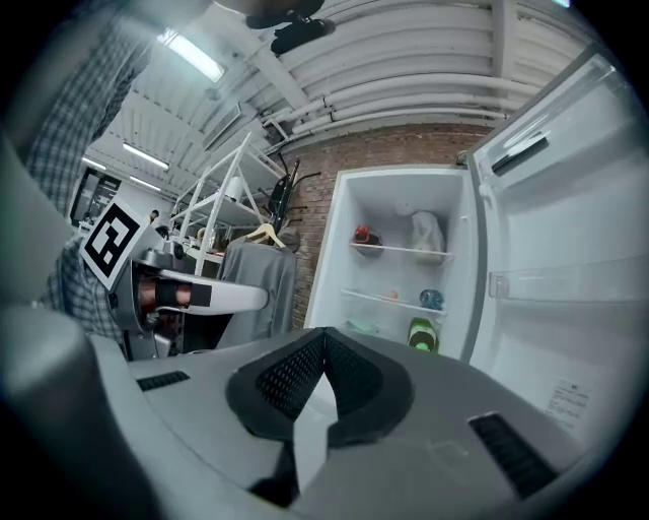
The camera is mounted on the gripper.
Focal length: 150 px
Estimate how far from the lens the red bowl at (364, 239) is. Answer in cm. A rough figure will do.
Approximately 58 cm.
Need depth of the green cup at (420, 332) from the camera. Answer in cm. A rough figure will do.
Approximately 43 cm.
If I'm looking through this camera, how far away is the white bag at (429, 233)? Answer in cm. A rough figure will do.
Approximately 57 cm.
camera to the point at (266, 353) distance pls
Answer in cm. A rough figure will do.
Approximately 6 cm.
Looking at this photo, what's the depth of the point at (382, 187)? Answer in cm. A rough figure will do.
Approximately 53 cm.
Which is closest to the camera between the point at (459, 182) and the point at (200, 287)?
The point at (200, 287).
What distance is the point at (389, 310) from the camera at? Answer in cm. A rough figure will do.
Approximately 75 cm.
